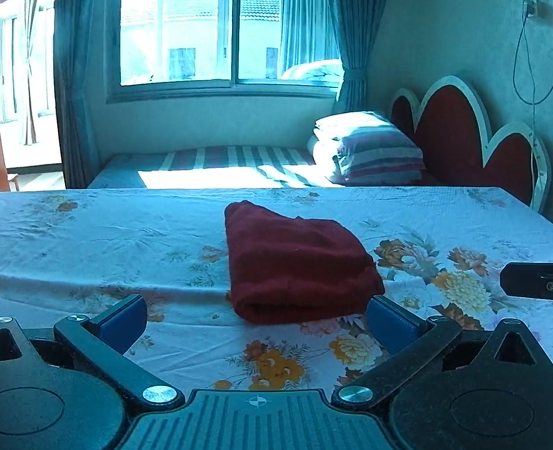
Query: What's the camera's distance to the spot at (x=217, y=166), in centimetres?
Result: 190.9
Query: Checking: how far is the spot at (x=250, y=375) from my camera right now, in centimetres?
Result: 35.7
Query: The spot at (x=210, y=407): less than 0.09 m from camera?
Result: yes
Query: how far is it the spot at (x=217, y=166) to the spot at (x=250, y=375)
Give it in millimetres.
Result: 1665
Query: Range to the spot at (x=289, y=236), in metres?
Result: 0.537
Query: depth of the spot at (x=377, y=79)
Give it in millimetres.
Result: 2118
